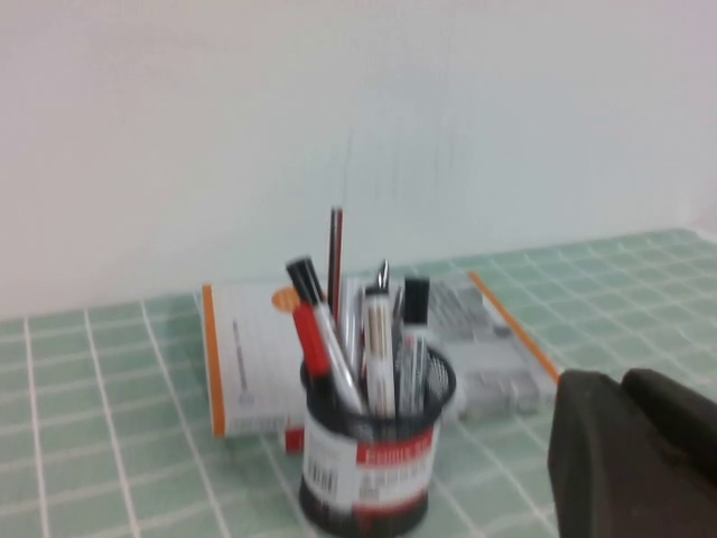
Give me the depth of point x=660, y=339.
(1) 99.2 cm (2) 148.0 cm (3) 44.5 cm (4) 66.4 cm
4
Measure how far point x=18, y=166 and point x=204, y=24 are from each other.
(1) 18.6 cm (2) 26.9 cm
1
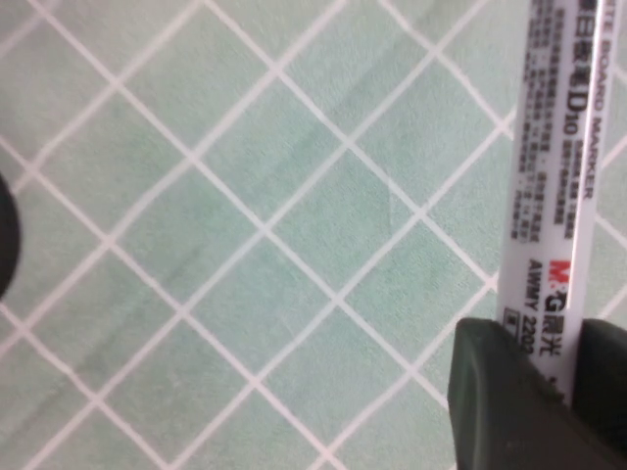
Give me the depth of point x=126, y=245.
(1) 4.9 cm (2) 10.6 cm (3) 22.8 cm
3
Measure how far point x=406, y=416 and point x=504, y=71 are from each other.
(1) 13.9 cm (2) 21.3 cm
1
